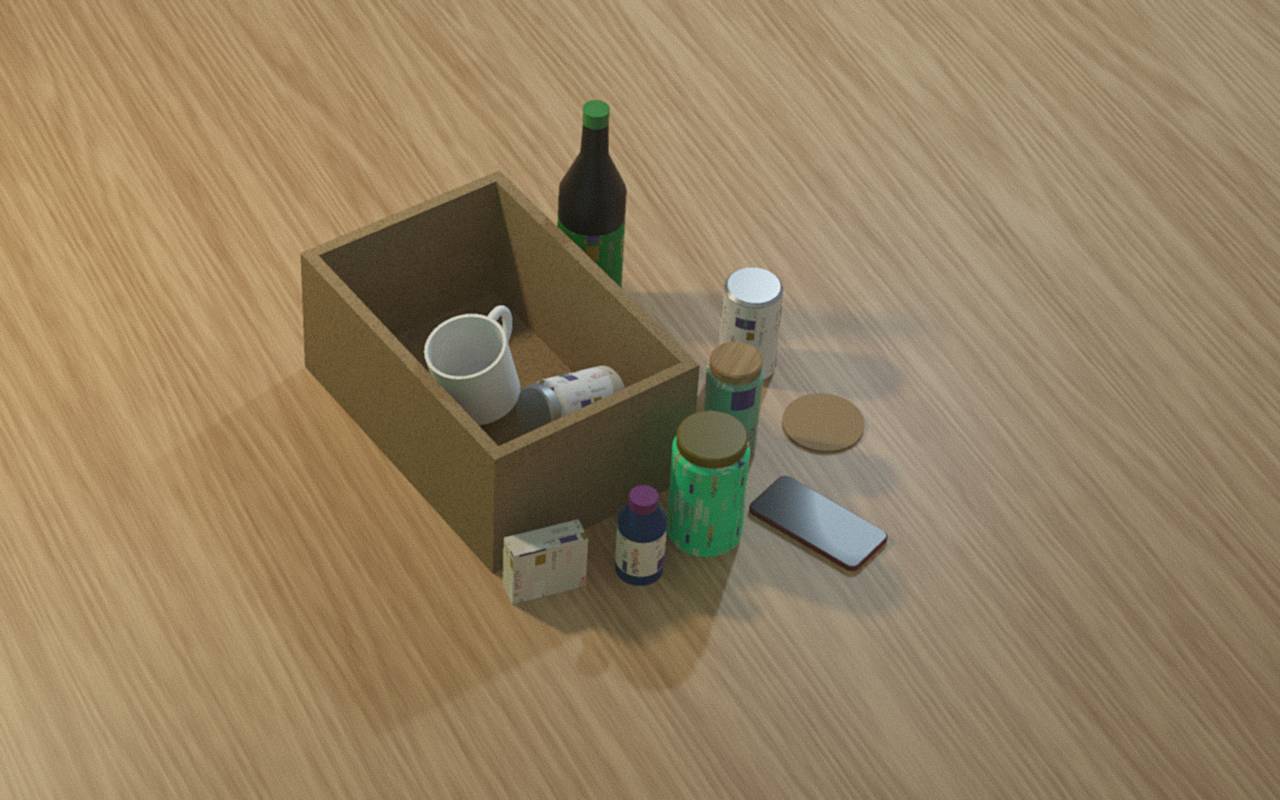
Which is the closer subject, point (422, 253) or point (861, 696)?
point (861, 696)

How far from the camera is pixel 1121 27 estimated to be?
4.111 m

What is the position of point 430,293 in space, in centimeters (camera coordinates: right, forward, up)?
(-23.7, 362.0, 12.1)

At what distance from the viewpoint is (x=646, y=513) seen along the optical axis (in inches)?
130.23

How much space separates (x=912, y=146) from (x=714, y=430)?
727 mm

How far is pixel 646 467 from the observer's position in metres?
3.423

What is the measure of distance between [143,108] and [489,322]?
0.756 meters

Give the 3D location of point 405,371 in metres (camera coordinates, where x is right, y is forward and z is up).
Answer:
(-0.246, 3.356, 0.030)

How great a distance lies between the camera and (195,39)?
4.008 meters

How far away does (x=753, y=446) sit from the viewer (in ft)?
11.481

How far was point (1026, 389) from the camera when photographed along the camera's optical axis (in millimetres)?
3612

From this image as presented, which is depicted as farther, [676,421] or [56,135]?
[56,135]

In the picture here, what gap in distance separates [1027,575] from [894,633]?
0.172m

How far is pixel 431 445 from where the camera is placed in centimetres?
337.4

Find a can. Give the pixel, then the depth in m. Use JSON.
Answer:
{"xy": [753, 312], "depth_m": 3.520}

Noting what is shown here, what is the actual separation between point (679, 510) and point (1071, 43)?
1.050m

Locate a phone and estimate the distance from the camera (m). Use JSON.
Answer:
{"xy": [818, 523], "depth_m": 3.434}

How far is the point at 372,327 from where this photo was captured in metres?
3.389

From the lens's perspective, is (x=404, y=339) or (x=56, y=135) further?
(x=56, y=135)
